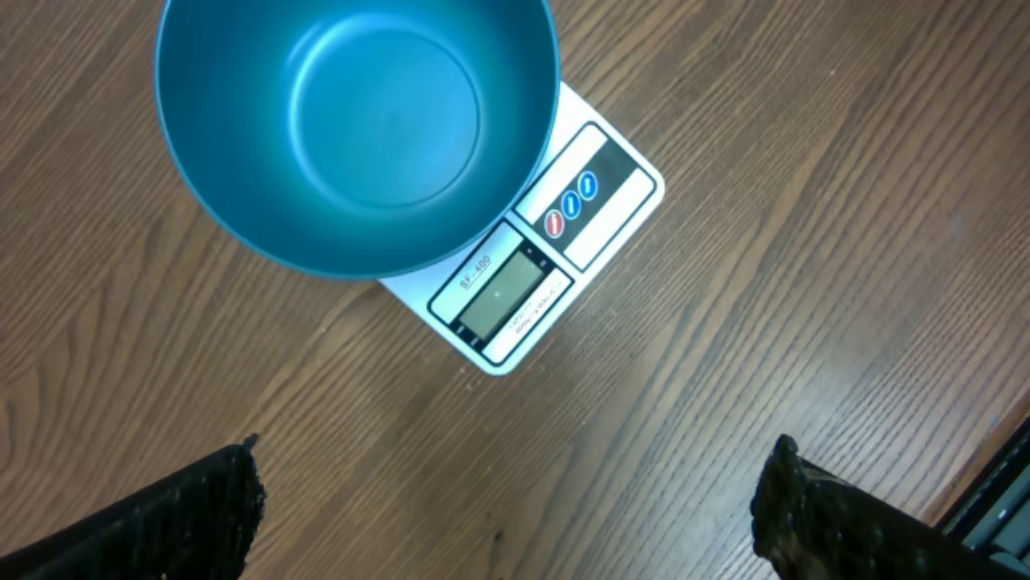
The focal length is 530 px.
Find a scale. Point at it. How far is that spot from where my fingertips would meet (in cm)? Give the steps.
Where the fingertips would meet: at (511, 476), depth ≈ 9.5 cm
Scale: at (547, 256), depth ≈ 29.8 cm
Forward = object depth - fingertip depth = 29.8 - 9.5 = 20.3 cm
Right of the fingertips ≈ 1.9 cm
Down from the fingertips ≈ -5.3 cm
Total distance = √(forward² + right² + down²) = √(20.3² + 1.9² + (-5.3)²) = 21.1 cm
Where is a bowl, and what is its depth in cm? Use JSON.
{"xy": [356, 120], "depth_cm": 27.6}
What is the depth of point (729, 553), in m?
0.319
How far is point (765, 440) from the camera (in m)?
0.317
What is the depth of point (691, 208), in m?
0.315
